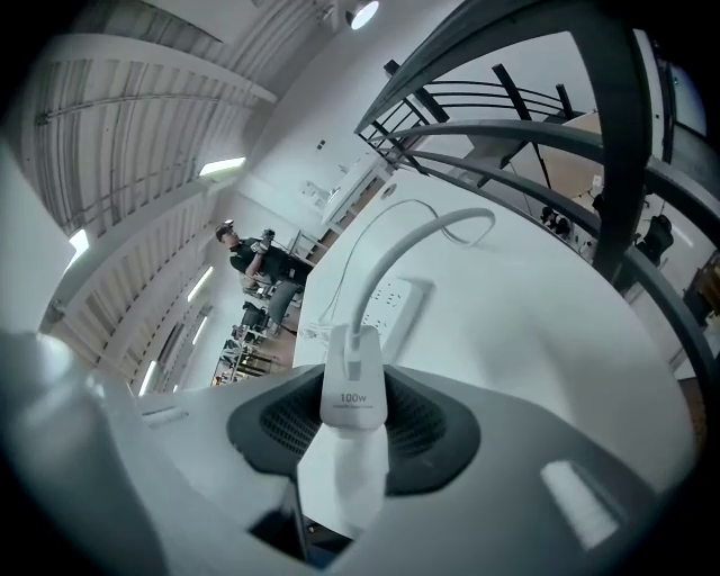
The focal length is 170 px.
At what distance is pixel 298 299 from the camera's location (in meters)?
3.56

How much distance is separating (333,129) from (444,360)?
3.92 m

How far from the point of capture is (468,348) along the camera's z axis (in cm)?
14.4

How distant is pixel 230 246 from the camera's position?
1500 mm

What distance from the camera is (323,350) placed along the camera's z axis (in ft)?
1.18

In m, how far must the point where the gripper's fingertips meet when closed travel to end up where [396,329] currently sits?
0.12

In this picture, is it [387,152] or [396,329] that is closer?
[396,329]

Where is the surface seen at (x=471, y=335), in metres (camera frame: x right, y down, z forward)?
(0.114, 0.052, 0.147)

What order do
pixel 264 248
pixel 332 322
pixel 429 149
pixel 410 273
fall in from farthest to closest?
pixel 429 149
pixel 264 248
pixel 332 322
pixel 410 273

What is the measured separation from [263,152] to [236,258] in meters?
2.82

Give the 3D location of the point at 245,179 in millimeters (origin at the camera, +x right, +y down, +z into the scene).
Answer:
(-2422, -2266, 2934)

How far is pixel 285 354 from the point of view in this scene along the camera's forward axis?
119.80 inches

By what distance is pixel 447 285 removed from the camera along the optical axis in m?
0.20

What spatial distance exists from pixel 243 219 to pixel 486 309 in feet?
15.44

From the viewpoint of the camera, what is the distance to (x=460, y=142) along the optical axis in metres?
1.67

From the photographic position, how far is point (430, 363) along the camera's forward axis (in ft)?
0.55

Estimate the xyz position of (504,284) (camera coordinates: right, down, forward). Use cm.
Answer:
(14.8, 0.0, 13.9)

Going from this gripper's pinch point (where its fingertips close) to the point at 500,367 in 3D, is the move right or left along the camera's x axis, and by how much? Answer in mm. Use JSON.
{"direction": "right", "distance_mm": 131}

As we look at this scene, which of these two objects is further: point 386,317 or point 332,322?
point 332,322

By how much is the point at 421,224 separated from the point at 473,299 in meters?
0.18

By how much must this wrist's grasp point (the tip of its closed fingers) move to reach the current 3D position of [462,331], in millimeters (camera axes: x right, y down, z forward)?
(116, -4, 50)

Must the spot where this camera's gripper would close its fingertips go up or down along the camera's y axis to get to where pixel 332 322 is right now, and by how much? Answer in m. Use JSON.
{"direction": "down", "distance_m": 0.037}

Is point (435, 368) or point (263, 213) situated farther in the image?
point (263, 213)

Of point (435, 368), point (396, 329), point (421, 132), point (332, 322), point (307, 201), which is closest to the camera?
point (435, 368)

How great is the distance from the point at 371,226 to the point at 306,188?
138.53 inches

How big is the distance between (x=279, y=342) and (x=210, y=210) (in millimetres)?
3578

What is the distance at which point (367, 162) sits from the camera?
1.01m
